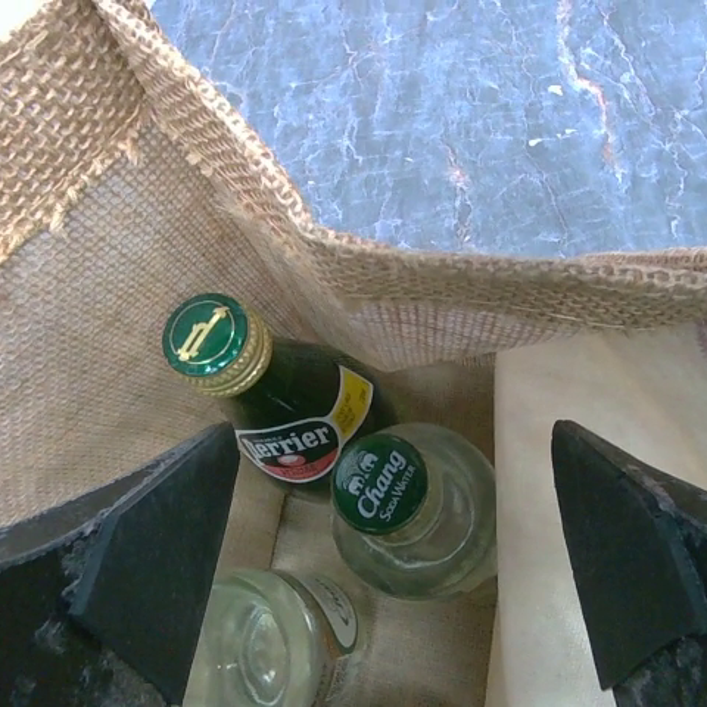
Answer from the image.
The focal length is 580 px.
The canvas bag seen at <55, 326> lies ahead of the gripper tips, along the gripper axis, by 0.014 meters.
Measured left/right from the fingertips, the Chang bottle seen at <380, 483> sits 0.003 meters to the left.
Horizontally, the canvas bag seen at <55, 326> is offset from the gripper to the left.
The distance from the camera to the Chang bottle seen at <380, 483> comes out to 0.148 meters.
